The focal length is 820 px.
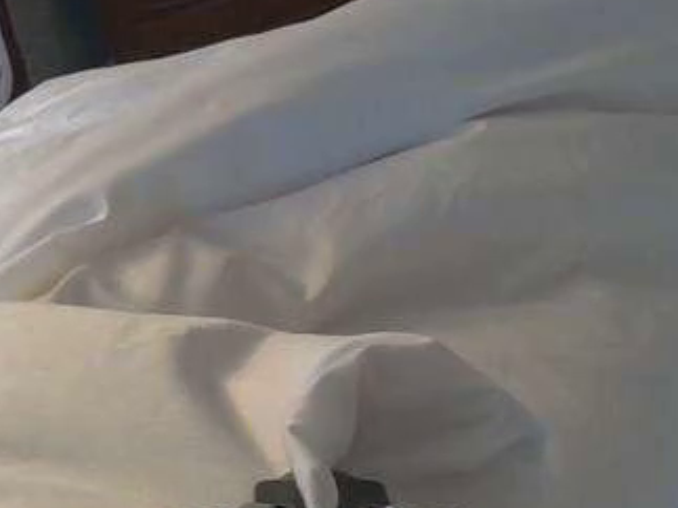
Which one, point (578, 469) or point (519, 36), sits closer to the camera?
point (578, 469)

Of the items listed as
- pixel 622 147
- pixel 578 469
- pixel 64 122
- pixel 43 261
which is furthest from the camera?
pixel 64 122

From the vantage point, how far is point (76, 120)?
1.329 metres

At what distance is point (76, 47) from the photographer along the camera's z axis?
3.265 metres

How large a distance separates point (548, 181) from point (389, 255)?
0.100m

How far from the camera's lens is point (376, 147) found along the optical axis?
18.10 inches

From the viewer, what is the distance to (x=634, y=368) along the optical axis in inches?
15.63

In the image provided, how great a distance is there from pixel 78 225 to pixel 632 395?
284mm

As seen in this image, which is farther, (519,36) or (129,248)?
(519,36)

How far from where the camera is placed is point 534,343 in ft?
1.322

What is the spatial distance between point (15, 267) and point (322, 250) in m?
0.159

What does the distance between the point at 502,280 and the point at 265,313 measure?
0.122 m

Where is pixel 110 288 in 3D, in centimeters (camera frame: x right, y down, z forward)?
(-11.6, 1.7, 40.9)

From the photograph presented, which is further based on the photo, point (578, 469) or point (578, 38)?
point (578, 38)

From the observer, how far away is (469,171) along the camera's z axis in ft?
1.461

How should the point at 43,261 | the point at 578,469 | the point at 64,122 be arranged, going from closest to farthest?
the point at 578,469 < the point at 43,261 < the point at 64,122

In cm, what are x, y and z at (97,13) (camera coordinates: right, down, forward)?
(-91.1, -90.6, 309.2)

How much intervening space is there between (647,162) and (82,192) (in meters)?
0.314

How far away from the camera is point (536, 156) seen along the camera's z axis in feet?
1.511

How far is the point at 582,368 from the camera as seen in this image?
392 mm

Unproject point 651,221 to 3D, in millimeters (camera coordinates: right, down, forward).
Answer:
(169, -17, 460)

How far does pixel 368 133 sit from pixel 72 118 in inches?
40.08

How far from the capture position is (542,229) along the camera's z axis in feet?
1.437
